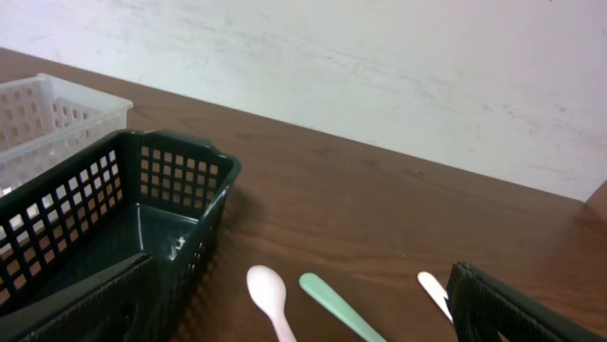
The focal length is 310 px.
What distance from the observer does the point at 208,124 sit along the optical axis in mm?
537

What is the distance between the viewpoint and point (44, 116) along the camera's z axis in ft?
1.173

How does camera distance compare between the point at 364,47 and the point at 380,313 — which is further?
the point at 364,47

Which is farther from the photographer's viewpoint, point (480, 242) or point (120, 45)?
point (120, 45)

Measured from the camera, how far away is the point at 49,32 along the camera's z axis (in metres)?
0.593

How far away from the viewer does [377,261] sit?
35.2 centimetres

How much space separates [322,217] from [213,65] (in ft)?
1.194

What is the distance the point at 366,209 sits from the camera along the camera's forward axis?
432mm

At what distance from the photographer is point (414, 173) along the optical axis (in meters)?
0.559

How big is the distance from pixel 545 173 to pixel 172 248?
0.684 meters

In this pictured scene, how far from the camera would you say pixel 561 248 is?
0.459 meters

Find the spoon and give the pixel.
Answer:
(267, 294)

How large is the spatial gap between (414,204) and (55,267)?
0.438m

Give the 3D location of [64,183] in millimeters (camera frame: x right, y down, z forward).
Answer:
(-185, 11, 238)

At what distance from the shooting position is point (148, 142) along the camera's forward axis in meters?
0.304

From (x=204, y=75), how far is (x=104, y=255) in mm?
402

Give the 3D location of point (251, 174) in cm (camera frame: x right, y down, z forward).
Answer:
(-7.0, 0.7, 44.2)

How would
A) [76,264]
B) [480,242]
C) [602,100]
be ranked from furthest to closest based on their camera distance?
1. [602,100]
2. [480,242]
3. [76,264]
